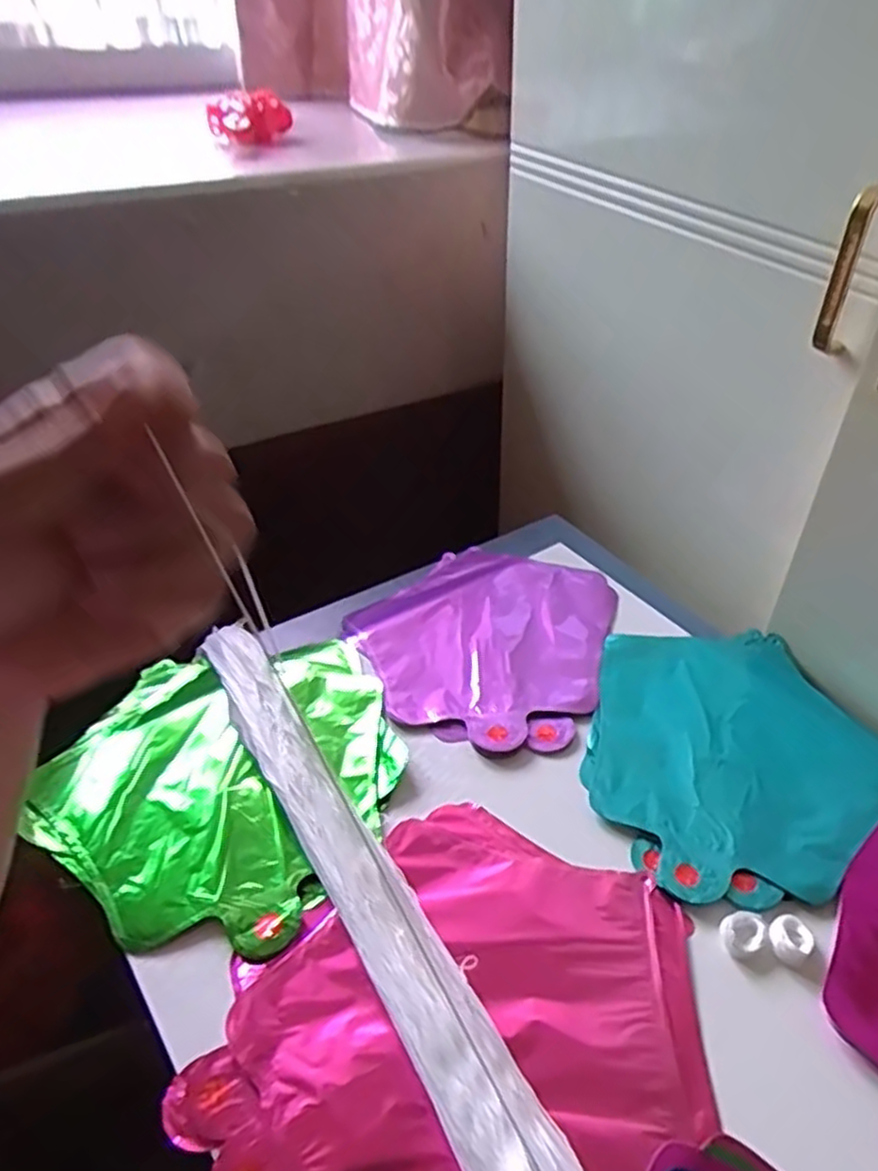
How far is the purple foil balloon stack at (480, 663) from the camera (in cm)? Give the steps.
Opposite edges: (343, 627), (612, 627)
Physical span ≈ 23.0 cm
Apparent span = 612 - 343 = 269 px
Focal length ≈ 740 px
Depth = focal length * physical span / apparent span = 740 * 23.0 / 269 = 63.3 cm
